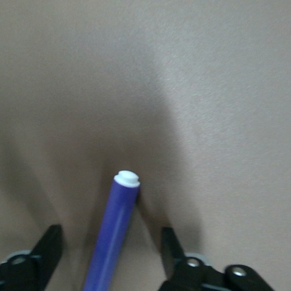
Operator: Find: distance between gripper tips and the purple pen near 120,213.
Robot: 49 mm
